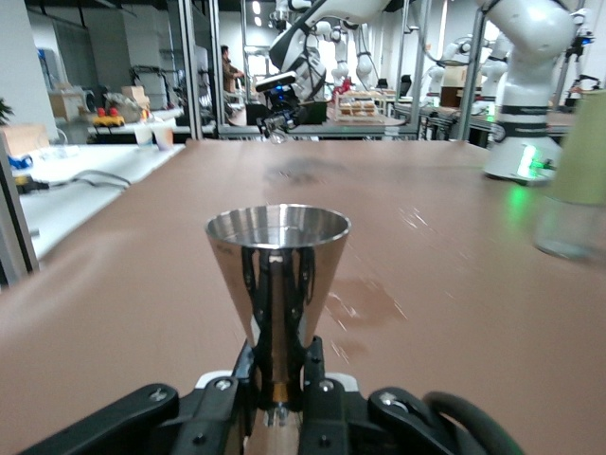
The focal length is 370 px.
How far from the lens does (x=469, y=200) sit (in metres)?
0.809

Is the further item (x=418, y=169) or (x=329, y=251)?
(x=418, y=169)

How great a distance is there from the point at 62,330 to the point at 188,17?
1348 millimetres

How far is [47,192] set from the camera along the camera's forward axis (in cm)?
86.1

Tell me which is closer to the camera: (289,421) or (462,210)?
(289,421)

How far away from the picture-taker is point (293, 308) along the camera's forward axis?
105 millimetres

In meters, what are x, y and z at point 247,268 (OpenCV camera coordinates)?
(-0.016, 0.010, 0.098)

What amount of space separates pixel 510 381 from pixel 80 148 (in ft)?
5.331

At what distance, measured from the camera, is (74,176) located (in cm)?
99.7

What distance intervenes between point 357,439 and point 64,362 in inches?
13.02

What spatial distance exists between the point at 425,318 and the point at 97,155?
4.307 feet

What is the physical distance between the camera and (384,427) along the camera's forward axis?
0.341ft

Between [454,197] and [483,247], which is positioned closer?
[483,247]

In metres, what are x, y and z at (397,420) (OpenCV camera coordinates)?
(0.025, 0.052, 0.100)

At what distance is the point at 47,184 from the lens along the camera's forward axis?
889 mm

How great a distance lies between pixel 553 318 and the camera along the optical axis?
0.402 m

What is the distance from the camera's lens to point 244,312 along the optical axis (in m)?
0.111

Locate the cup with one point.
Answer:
(277, 273)
